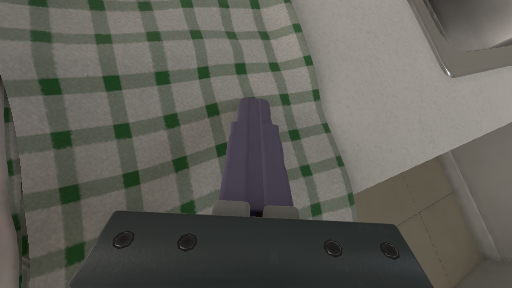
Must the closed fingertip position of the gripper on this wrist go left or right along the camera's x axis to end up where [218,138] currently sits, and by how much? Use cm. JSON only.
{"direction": "left", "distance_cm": 2.8}

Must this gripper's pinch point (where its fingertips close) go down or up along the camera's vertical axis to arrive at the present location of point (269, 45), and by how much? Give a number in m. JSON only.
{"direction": "up", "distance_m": 0.068}

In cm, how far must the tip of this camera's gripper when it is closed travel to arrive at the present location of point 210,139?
4.1

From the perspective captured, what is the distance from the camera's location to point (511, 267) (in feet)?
4.634

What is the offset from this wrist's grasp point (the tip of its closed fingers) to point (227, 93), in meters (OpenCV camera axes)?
(-0.022, -0.016, 0.022)

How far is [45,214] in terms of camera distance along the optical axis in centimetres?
12.5

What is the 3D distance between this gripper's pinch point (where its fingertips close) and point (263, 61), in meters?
0.066

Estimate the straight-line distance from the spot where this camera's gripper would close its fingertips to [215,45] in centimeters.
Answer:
6.8

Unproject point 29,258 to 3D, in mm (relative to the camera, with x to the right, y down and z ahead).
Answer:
(-121, 61, 120)

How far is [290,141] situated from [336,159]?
44 mm

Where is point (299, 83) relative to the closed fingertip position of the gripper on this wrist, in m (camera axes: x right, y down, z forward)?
(0.043, -0.031, 0.046)

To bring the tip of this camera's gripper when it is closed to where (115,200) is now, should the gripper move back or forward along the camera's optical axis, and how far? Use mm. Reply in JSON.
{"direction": "back", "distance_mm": 27}

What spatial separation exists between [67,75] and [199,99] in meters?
0.083

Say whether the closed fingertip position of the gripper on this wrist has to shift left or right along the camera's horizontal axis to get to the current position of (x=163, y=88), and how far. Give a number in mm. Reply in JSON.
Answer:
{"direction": "left", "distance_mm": 67}

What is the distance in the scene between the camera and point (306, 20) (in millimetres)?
252

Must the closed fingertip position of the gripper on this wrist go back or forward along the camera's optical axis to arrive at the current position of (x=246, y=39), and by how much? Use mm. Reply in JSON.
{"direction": "forward", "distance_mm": 40}

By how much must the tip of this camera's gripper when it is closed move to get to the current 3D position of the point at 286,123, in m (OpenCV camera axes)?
(0.029, 0.008, 0.035)

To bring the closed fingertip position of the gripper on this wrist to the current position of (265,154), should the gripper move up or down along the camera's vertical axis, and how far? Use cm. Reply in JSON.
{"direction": "down", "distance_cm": 3.1}

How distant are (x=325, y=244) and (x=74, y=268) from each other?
0.139 m

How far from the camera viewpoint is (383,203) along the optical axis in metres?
1.395
